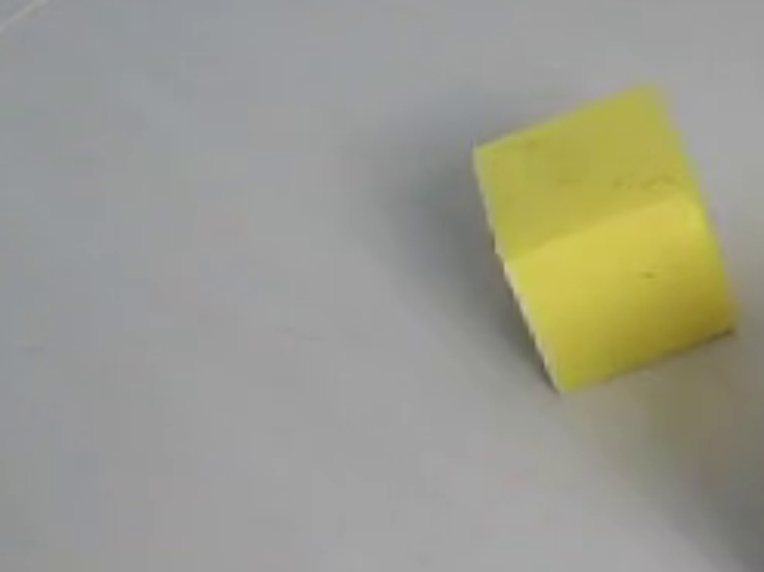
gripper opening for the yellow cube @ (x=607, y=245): 5.9 centimeters.
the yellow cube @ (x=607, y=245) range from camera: 44.9 centimeters.
